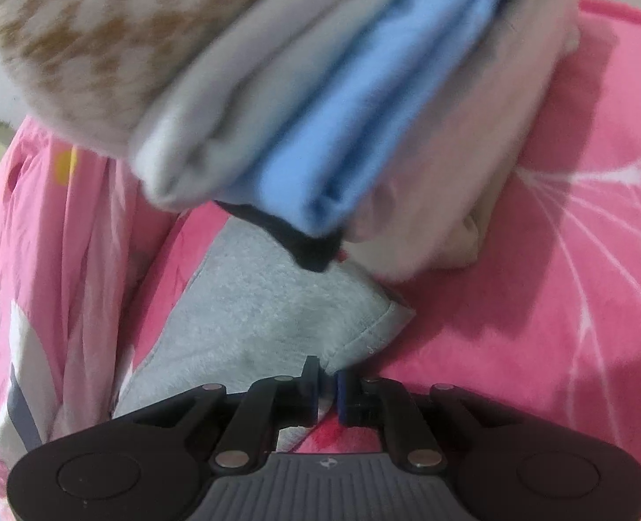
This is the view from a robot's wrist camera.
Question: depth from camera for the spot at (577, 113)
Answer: approx. 93 millimeters

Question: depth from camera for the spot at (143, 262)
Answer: approx. 395 millimeters

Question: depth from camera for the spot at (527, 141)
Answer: approx. 107 millimeters

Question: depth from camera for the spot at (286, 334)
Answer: approx. 137 millimeters

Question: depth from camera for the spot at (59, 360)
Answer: approx. 307 millimeters

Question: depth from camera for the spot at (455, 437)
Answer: approx. 63 millimeters

